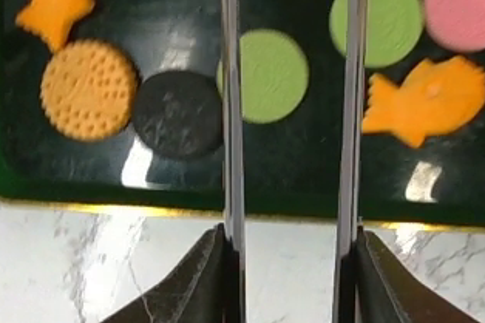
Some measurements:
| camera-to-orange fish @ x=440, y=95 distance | 28.3 cm. |
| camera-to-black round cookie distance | 29.5 cm. |
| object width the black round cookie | 4.4 cm. |
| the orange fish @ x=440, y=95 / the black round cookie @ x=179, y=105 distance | 12.5 cm. |
